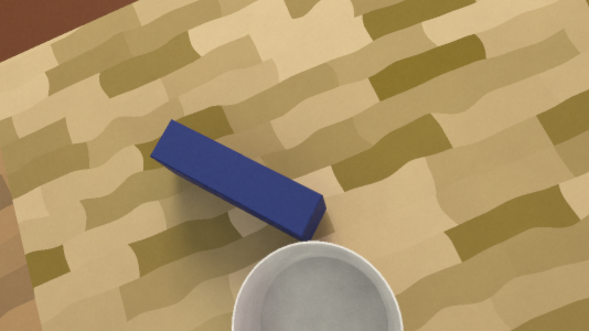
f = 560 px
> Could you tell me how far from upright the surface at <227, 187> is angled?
~90 deg.
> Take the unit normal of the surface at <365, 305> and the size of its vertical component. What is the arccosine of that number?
~0 deg.
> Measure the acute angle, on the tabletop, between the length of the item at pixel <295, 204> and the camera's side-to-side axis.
~27 deg.
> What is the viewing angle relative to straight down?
~14 deg.
